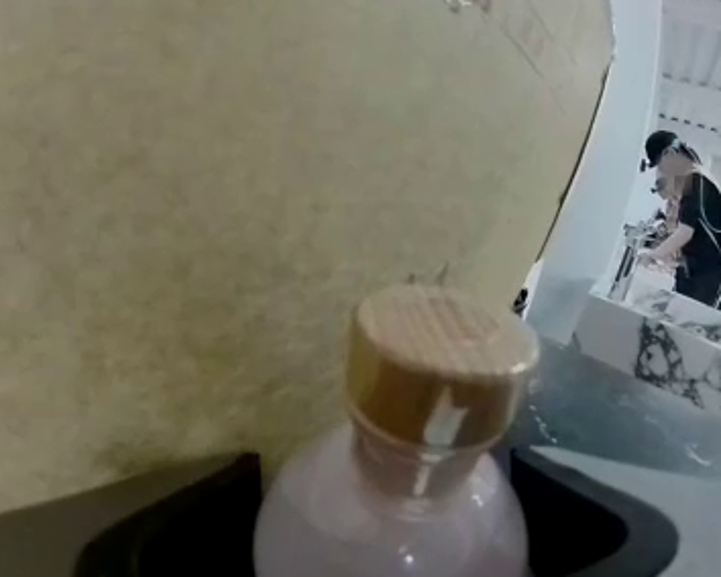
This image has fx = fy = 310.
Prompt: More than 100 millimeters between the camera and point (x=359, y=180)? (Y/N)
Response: N

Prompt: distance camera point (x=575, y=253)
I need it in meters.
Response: approximately 1.013 meters

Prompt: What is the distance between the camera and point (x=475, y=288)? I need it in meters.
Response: approximately 0.182 meters

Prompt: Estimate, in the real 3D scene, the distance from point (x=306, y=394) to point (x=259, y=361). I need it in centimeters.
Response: approximately 3.0 centimeters

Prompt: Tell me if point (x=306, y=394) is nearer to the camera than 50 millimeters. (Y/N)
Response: N

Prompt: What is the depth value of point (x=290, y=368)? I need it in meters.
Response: approximately 0.095 meters

